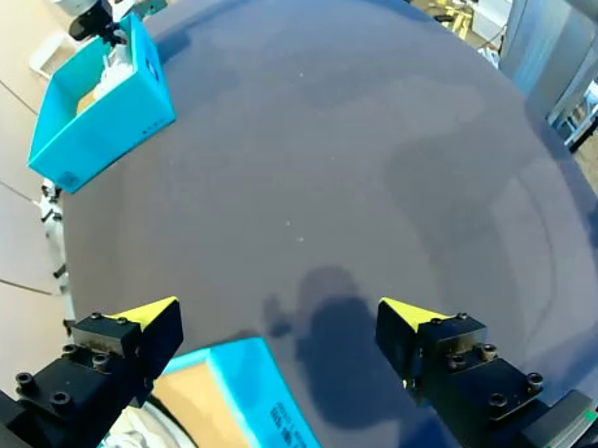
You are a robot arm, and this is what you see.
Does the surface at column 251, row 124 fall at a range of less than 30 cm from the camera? nope
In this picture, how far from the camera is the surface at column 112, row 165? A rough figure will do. 45 cm
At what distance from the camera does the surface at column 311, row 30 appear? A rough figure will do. 50 cm
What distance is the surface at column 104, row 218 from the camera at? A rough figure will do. 42 cm
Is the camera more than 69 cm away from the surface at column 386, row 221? nope
